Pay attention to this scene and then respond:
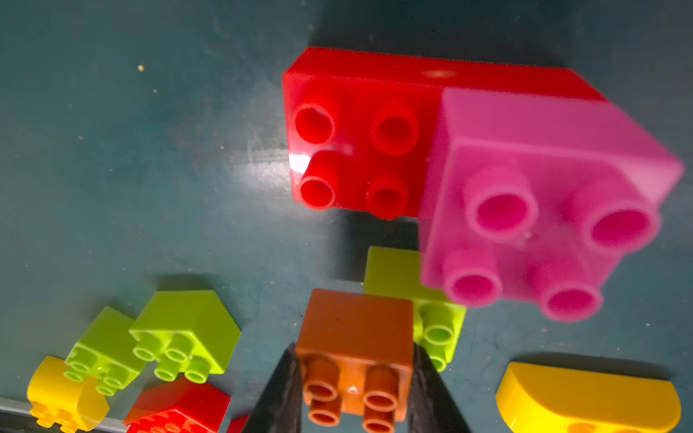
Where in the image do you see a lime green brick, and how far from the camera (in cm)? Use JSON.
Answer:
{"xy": [392, 272], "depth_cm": 10.4}

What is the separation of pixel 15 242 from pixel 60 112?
87 mm

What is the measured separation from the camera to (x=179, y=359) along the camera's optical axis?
0.142 m

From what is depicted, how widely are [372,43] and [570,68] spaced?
47mm

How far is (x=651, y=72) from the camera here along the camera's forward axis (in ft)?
0.234

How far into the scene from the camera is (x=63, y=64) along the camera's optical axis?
9.0 cm

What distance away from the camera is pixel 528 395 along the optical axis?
0.140m

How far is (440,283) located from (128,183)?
0.114 metres

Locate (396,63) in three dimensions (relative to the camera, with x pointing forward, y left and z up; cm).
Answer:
(7.1, -1.2, 3.3)

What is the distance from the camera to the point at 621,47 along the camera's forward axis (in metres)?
0.069

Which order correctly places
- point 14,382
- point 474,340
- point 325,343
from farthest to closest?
point 14,382 → point 474,340 → point 325,343

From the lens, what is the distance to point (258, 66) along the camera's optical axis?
0.272 feet

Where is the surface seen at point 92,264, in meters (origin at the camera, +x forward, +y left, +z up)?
(0.149, 0.119, -0.020)

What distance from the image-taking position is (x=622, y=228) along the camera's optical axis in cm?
5.0

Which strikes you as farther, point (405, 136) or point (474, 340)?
point (474, 340)

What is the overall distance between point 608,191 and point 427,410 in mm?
56

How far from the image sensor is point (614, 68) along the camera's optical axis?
0.236ft

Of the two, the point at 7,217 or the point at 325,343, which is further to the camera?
the point at 7,217
